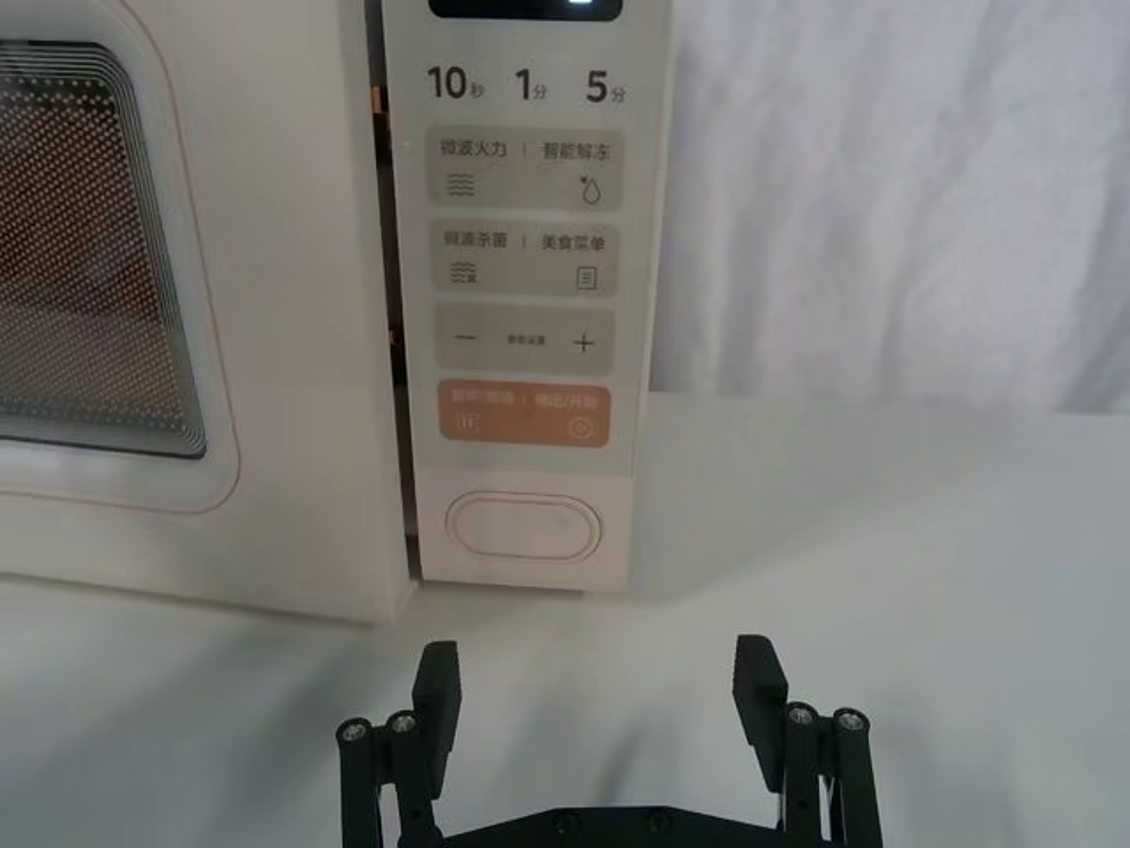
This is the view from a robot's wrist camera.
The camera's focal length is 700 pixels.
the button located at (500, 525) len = 2 in
